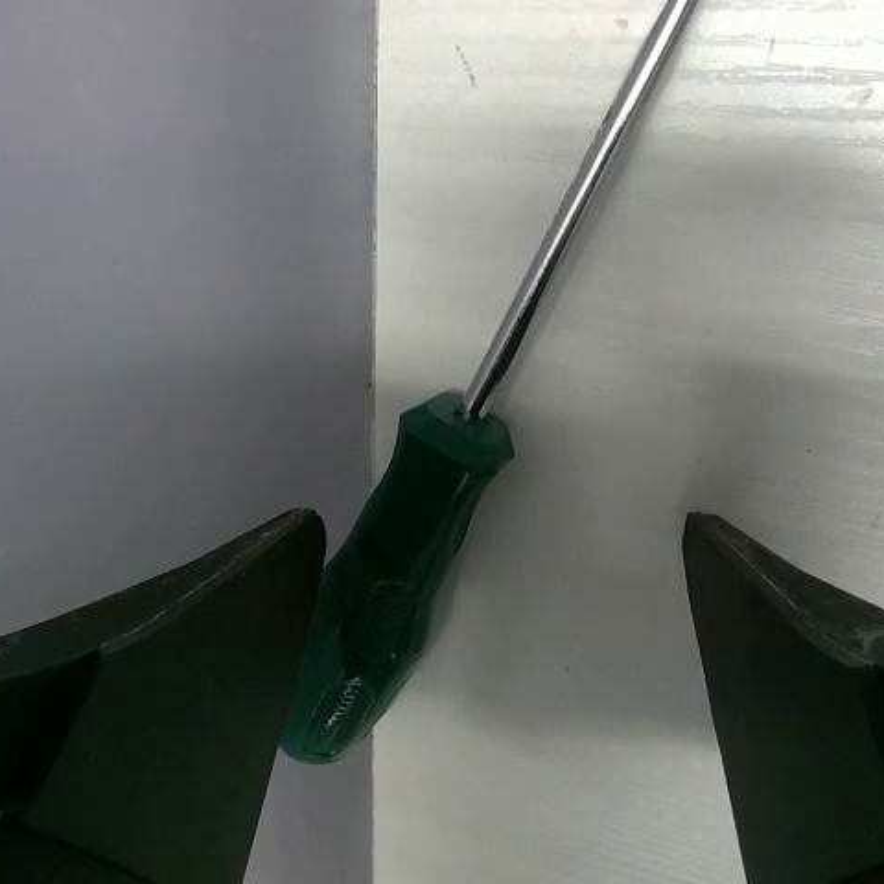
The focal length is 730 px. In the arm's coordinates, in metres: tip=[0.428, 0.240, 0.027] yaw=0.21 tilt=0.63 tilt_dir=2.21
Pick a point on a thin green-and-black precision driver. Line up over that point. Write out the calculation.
Thin green-and-black precision driver: pixel (382, 581)
Where the gripper would land: (519, 507)
Gap right in the picture ~ -0.023 m
Gap up in the picture ~ -0.011 m
Picture right, in the arm's axes = (cos(yaw), sin(yaw)) = (cos(0.21), sin(0.21)) = (0.978, 0.208)
Picture up, in the arm's axes = (-sin(yaw), cos(yaw)) = (-0.208, 0.978)
Move = gap right * picture right + gap up * picture up = -0.023 * (0.978, 0.208) + (-0.011) * (-0.208, 0.978) = (-0.020, -0.016) m
New position = tip + move = (0.428, 0.240) + (-0.020, -0.016) = (0.408, 0.224) m
Distance to move = sqrt((-0.020)**2 + (-0.016)**2) = 0.026 m
Lined up before the move (within 0.02 m)? 0.026 >= 0.02, so no
